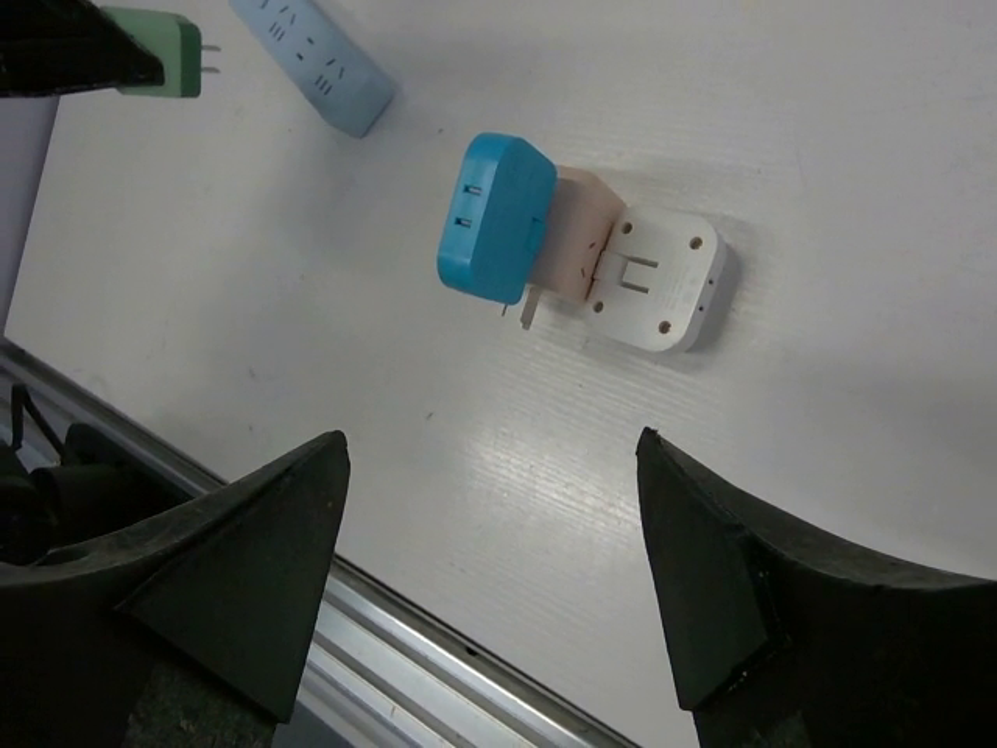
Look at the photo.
[INFO] the blue power strip at <327, 66> left-right offset from the jaws (cm; count right as positive): -11.8
[INFO] the blue plug at <503, 194> ahead of fingertips along the tool axis (cm): 12.4
